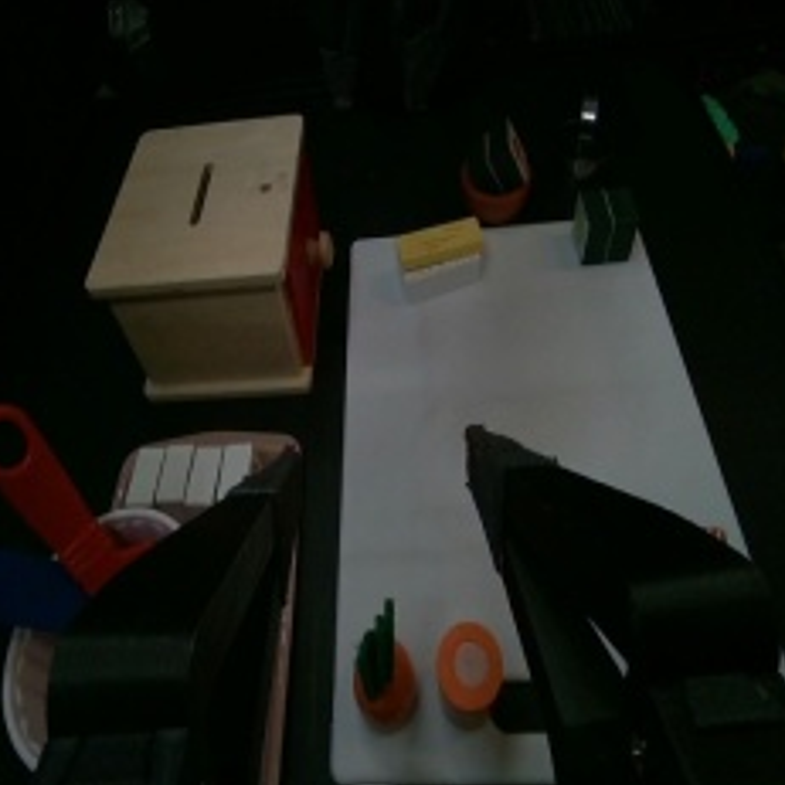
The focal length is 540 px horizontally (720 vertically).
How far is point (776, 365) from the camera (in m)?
0.365
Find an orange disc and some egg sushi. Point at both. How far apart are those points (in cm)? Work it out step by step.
Orange disc: pixel (467, 664), depth ≈ 27.0 cm
Egg sushi: pixel (440, 253), depth ≈ 40.3 cm
Difference across the image ≈ 18.0 cm
Depth difference = 40.3 − 27.0 = 13.3 cm
Total distance = √(difference across the image² + depth difference²) = √(18.0² + 13.3²) = 22.4 cm
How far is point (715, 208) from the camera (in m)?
0.436
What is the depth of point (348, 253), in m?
0.458
